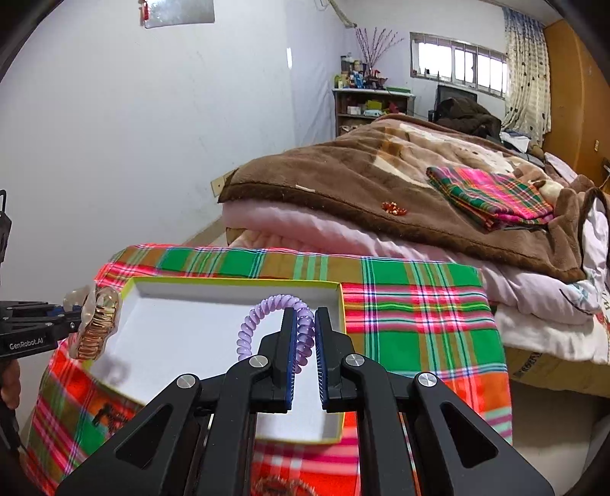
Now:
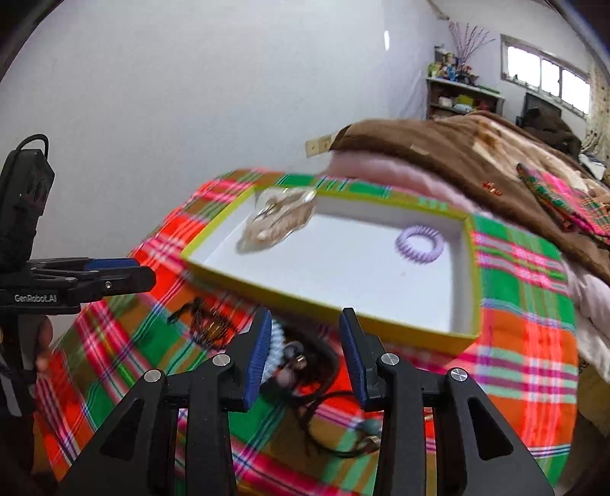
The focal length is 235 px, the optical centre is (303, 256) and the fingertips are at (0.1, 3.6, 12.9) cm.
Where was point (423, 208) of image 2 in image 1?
[290, 281]
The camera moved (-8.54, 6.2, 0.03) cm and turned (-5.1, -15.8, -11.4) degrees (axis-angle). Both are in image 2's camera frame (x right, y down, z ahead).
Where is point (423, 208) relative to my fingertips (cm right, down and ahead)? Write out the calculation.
Match in image 1: (290, 281)
Lens distortion: too large to triangulate
Estimated depth ≈ 23.4 cm
Right of the camera ≈ 13.4 cm
Down from the camera ≈ -5.3 cm
From the fingertips = (right, down, depth) - fingertips = (13.4, -5.3, 23.4) - (0.1, 3.6, 12.9) = (13.3, -8.9, 10.5) cm
Between the fingers? no
